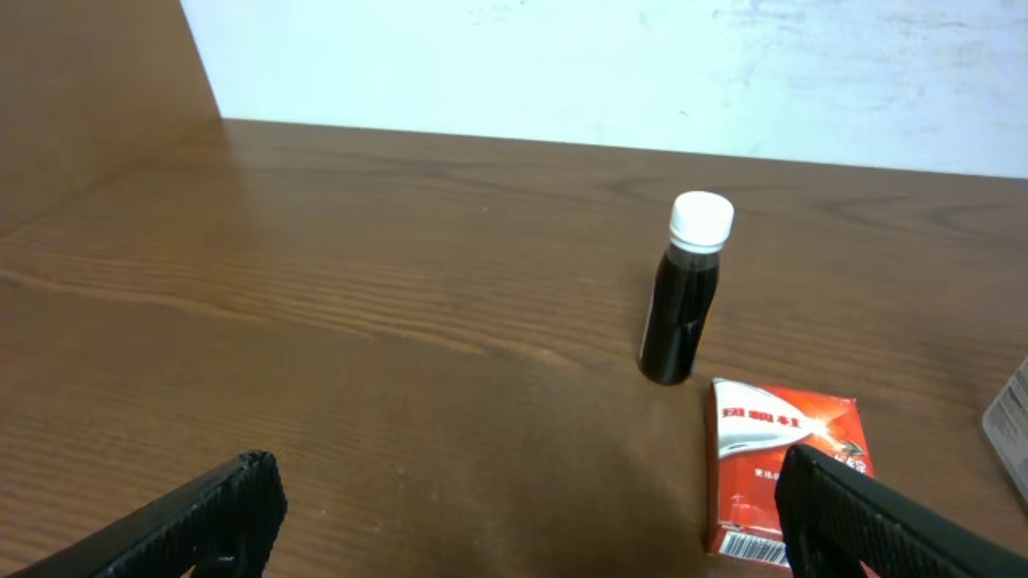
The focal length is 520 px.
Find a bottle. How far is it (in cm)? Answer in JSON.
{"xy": [701, 214], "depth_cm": 25.1}
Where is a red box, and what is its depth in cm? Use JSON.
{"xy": [765, 418], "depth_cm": 25.7}
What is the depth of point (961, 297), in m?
0.376
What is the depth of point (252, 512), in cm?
8.6
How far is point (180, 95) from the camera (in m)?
0.620
